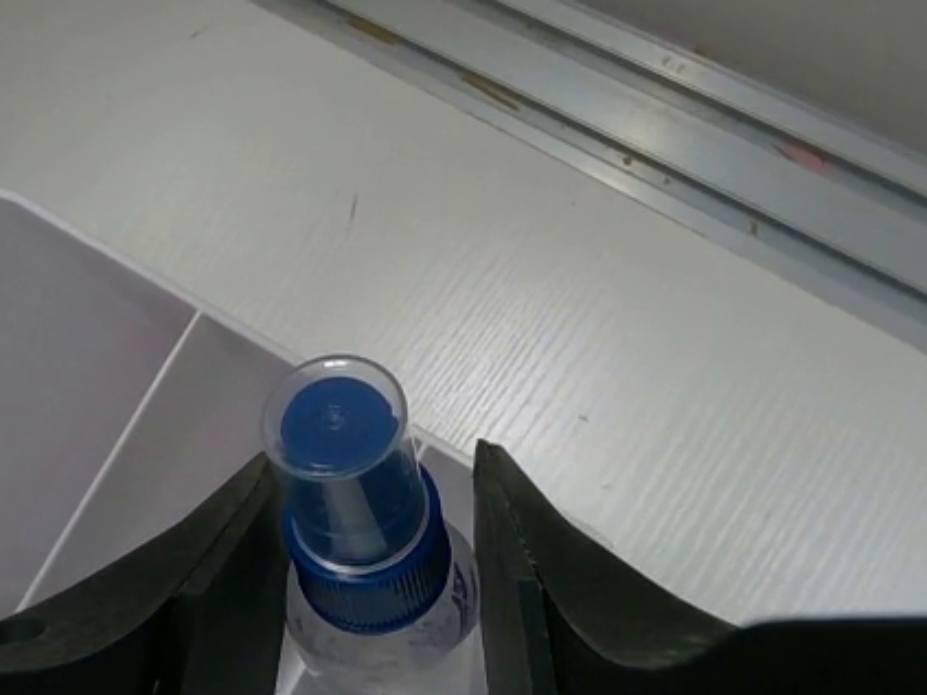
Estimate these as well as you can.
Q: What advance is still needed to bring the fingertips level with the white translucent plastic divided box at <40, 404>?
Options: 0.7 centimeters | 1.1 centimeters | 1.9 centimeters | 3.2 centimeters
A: 3.2 centimeters
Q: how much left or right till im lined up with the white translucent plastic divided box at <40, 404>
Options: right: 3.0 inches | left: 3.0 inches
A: left: 3.0 inches
